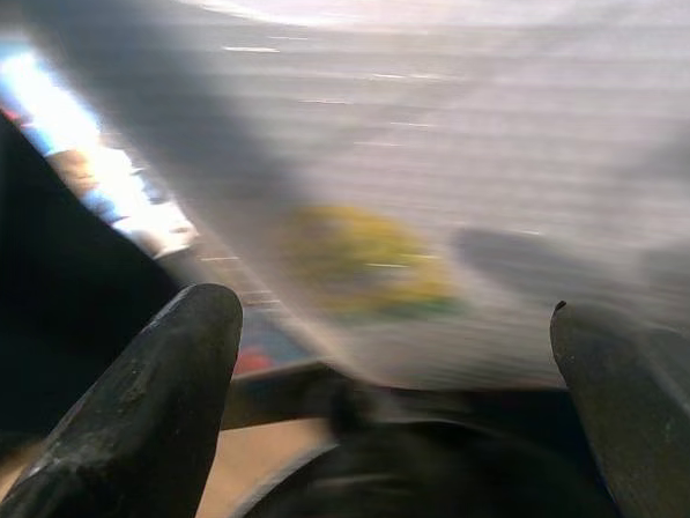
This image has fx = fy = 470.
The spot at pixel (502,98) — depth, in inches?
The camera is 5 inches from the spot at pixel (502,98).
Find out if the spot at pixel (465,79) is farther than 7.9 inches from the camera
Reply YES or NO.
NO
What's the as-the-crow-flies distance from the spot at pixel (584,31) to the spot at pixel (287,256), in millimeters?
Close to 151 millimeters.
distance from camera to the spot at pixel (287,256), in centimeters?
About 23 centimeters from the camera.
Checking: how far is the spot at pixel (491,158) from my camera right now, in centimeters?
Approximately 15 centimeters.
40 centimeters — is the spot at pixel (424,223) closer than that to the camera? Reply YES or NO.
YES
